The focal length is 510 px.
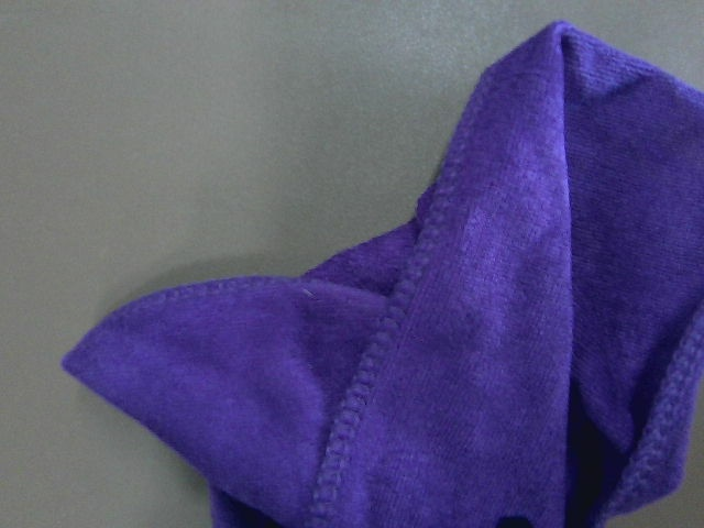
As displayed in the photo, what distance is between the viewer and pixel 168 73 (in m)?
0.161

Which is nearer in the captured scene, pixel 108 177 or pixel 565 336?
pixel 565 336

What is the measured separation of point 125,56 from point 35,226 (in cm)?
6.1

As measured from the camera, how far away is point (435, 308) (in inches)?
5.24

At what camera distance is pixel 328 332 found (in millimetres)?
141

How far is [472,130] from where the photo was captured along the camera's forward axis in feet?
0.450

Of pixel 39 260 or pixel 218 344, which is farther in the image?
pixel 39 260

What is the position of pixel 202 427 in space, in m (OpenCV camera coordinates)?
(-0.039, 0.043, 0.132)

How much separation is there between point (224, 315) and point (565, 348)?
9.3cm

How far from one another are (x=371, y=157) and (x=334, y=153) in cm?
1.2

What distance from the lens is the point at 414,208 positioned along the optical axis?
160 millimetres

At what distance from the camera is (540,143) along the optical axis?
13.3 centimetres

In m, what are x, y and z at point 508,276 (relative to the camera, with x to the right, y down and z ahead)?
(0.041, 0.004, 0.134)

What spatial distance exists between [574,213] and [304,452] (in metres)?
0.106

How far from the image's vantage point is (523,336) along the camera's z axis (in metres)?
0.136

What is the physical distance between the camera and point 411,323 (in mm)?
134

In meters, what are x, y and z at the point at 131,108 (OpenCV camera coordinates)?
(-0.070, -0.049, 0.161)

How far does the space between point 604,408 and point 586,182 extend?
67mm

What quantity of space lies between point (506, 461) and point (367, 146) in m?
0.100

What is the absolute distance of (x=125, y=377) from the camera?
0.135 m

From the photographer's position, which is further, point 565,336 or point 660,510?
point 660,510
